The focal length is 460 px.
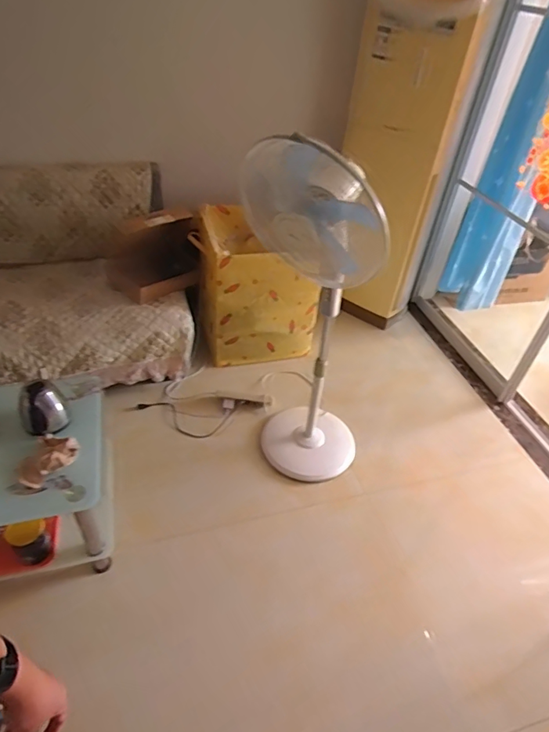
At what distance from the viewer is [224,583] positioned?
141.9 cm

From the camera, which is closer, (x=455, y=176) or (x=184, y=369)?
(x=184, y=369)

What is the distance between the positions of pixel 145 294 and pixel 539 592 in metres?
1.91

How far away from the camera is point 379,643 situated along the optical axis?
1.41 meters

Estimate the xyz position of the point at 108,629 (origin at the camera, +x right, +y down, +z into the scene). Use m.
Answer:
(-0.471, 0.747, 1.311)

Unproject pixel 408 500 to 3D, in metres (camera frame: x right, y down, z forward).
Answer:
(0.537, 0.542, 1.859)

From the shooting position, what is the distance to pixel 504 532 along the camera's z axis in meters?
1.83

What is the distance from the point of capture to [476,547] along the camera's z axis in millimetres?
1799

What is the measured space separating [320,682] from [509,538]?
38.77 inches

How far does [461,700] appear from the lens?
1.33 m

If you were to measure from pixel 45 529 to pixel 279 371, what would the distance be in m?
1.16

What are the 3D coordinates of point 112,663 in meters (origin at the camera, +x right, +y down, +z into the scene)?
(-0.430, 0.792, 1.232)

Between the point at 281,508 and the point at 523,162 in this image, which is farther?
the point at 523,162

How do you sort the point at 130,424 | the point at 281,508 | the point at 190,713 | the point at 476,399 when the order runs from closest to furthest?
1. the point at 190,713
2. the point at 281,508
3. the point at 130,424
4. the point at 476,399

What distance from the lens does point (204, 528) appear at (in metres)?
1.57

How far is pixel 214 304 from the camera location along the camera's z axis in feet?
6.57

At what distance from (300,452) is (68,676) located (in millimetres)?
1010

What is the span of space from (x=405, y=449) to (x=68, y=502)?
1399 millimetres

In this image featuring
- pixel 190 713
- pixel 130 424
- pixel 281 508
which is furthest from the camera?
pixel 130 424

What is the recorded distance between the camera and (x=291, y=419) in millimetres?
1909

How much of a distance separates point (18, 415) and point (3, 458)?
0.12 meters

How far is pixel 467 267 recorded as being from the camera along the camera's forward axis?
2.31 metres
